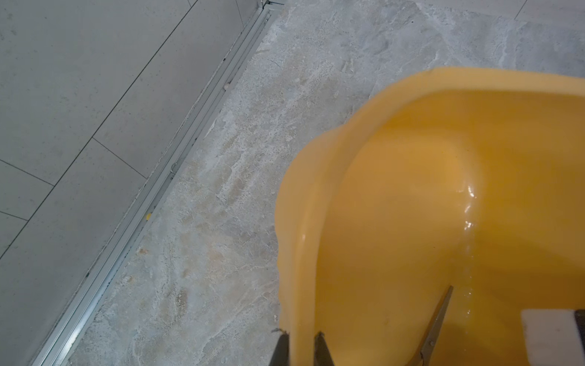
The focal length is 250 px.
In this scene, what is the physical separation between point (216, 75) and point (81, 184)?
8.58 inches

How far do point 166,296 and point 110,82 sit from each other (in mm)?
228

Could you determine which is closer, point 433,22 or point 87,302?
point 87,302

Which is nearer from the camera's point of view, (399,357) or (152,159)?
(399,357)

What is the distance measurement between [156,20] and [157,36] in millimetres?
16

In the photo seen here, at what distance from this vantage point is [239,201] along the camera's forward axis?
0.27m

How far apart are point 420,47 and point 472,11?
0.372ft

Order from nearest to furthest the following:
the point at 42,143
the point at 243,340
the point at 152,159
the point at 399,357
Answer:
1. the point at 399,357
2. the point at 243,340
3. the point at 42,143
4. the point at 152,159

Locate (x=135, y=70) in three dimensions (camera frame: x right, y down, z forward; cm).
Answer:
(-18.6, -12.5, 31.8)

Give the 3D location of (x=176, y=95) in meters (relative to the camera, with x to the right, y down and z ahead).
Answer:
(-0.164, -0.115, 0.373)

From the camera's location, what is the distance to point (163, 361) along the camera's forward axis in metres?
0.22

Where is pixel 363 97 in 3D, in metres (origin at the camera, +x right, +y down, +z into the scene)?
(0.089, -0.097, 0.311)

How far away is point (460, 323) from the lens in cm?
16.7

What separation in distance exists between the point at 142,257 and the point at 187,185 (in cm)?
8.3

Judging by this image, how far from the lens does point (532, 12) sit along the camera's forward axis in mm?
343

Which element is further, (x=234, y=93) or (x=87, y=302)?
(x=234, y=93)

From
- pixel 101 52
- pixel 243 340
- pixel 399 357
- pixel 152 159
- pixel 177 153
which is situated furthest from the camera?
pixel 152 159

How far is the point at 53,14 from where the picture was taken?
0.782 ft

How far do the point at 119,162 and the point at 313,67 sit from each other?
0.27 m

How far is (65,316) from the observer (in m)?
0.25

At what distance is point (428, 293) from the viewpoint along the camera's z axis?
163mm

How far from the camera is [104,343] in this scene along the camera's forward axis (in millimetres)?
230

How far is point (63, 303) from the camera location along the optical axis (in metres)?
0.30
